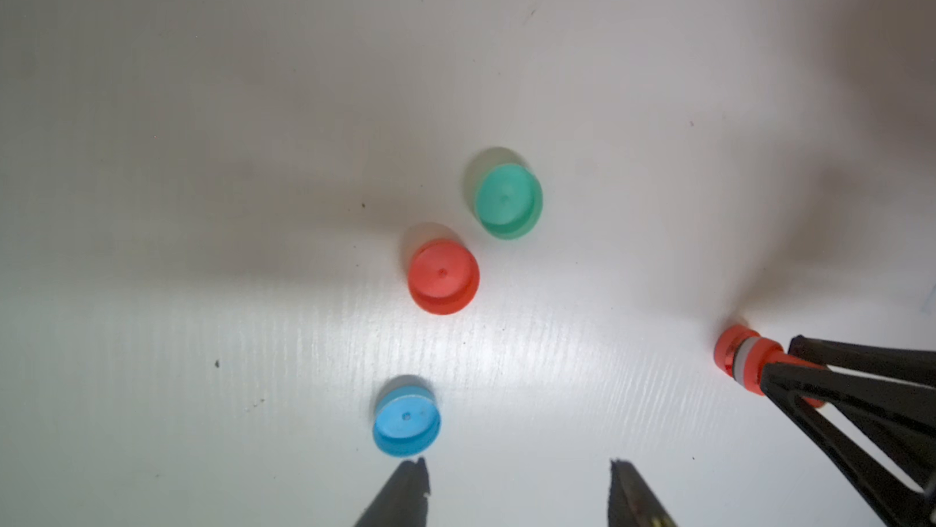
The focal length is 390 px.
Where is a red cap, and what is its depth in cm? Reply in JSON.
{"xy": [444, 272], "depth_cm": 14.6}
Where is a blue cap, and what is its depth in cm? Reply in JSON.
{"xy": [409, 421], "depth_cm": 15.8}
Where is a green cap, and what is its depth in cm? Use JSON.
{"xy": [509, 193], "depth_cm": 14.8}
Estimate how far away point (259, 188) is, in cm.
12.3
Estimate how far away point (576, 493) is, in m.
0.203
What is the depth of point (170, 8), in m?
0.106
